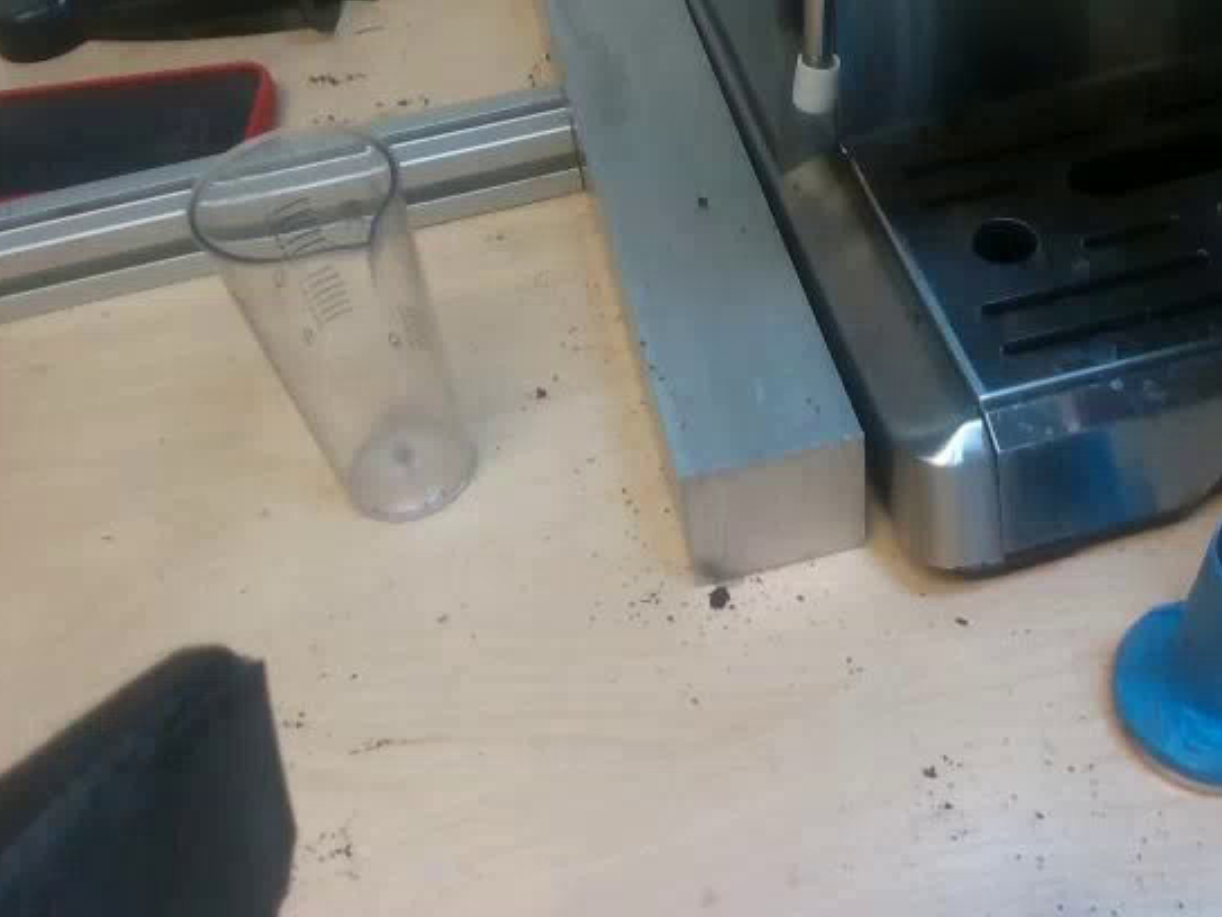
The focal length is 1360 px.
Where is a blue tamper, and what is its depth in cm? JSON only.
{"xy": [1207, 670], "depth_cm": 32.5}
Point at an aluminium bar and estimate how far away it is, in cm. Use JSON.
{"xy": [695, 243], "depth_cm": 41.3}
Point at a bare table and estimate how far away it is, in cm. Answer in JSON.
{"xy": [537, 738], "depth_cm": 36.3}
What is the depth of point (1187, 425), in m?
0.357
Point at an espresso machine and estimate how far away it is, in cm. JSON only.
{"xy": [1189, 243], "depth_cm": 38.4}
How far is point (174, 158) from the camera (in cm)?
51.7
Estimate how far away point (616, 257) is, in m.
0.412
